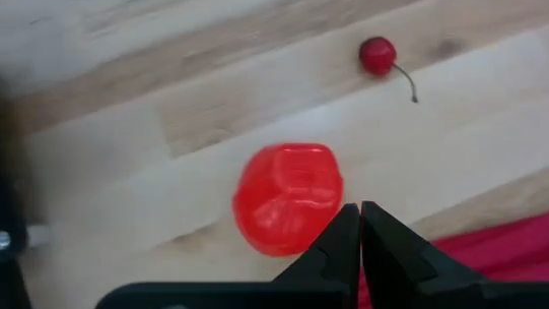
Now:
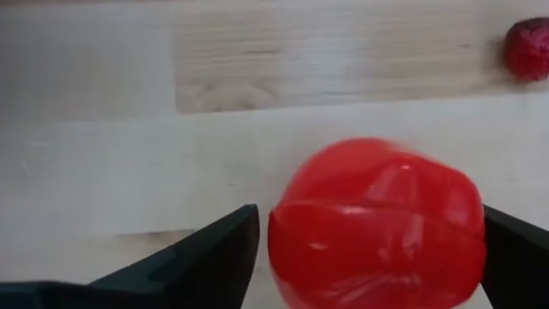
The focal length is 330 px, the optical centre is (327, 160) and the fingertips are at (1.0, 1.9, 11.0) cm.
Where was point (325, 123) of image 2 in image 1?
[265, 137]
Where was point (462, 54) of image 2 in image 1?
[335, 72]
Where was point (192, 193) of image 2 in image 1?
[195, 203]
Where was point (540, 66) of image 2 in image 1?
[380, 66]
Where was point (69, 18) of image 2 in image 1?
[90, 124]
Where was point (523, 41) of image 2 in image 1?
[364, 55]
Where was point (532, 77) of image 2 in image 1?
[380, 73]
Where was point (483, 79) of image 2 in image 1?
[356, 81]
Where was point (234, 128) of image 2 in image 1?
[211, 157]
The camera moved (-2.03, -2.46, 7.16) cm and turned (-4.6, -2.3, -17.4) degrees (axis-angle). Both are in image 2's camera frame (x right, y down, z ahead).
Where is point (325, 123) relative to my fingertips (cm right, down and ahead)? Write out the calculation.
In image 1: (265, 137)
Lens distortion: small
Without the rotation = (265, 137) rotated by (4.6, 2.3, 17.4) degrees = (292, 95)
Shift in x = 292 - 325 = -33 px
Pixels from centre = 292 - 327 = -35 px
Depth = (focal length × move right - pixels from centre × move ahead) / shift = (330 × (-2.03) - (-35) × 7.16) / (-33) = (-669.9 - (-250.6)) / (-33) = -419.3 / (-33) = 12.7 cm
Right of the camera = (x - centre x) × depth / focal length = (325 - 327) × 12.7 / 330 = -0.1 cm
Down from the camera = (y - centre y) × depth / focal length = (123 - 160) × 12.7 / 330 = -1.4 cm
Offset = (right, down, depth) - fingertips = (-0.1, -1.4, 12.7) - (1.0, 1.9, 11.0) = (-1.1, -3.3, 1.7) cm
Between the fingers? no
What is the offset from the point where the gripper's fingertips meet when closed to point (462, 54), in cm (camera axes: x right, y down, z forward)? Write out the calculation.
In image 1: (335, 72)
Lens distortion: small
Without the rotation = (335, 72) rotated by (4.6, 2.3, 17.4) degrees = (379, 52)
Shift in x = 379 - 462 = -83 px
Pixels from centre = 379 - 327 = 52 px
Depth = (focal length × move right - pixels from centre × move ahead) / shift = (330 × (-2.03) - 52 × 7.16) / (-83) = (-669.9 - 372.32) / (-83) = -1042.22 / (-83) = 12.6 cm
Right of the camera = (x - centre x) × depth / focal length = (462 - 327) × 12.6 / 330 = 5.2 cm
Down from the camera = (y - centre y) × depth / focal length = (54 - 160) × 12.6 / 330 = -4.0 cm
Offset = (right, down, depth) - fingertips = (5.2, -4.0, 12.6) - (1.0, 1.9, 11.0) = (4.2, -5.9, 1.6) cm
Between the fingers? no
